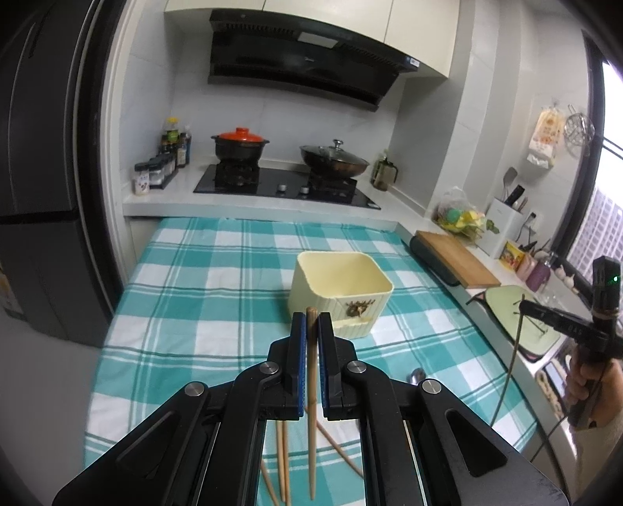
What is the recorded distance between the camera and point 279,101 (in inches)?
41.37

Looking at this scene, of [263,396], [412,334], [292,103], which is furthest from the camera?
[292,103]

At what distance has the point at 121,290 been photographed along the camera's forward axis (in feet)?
2.295

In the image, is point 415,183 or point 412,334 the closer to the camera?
point 412,334

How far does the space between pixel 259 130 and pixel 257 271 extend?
883mm

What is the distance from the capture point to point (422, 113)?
100.8cm

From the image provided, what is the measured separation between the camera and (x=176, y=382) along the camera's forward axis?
0.289 metres

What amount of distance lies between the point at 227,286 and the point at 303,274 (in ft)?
0.661

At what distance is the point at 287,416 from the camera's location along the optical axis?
6.5cm

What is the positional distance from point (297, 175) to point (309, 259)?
805 mm

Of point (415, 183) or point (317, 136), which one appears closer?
point (415, 183)

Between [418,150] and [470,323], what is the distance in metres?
0.897

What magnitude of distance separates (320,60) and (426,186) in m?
0.771

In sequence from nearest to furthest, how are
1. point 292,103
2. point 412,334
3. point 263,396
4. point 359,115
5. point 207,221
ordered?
point 263,396 → point 412,334 → point 207,221 → point 292,103 → point 359,115

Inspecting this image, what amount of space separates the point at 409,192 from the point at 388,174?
0.602ft

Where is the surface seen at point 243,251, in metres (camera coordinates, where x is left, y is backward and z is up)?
(0.178, -0.623, 0.004)

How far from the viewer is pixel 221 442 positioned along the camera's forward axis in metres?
0.044

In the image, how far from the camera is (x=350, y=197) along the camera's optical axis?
3.339 feet

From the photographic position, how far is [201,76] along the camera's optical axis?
2.834 feet

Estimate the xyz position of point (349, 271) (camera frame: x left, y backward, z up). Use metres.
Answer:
(-0.081, -0.509, -0.040)

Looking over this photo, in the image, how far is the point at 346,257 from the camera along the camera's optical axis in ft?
1.604

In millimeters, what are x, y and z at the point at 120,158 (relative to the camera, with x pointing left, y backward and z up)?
(596, -537, 301)
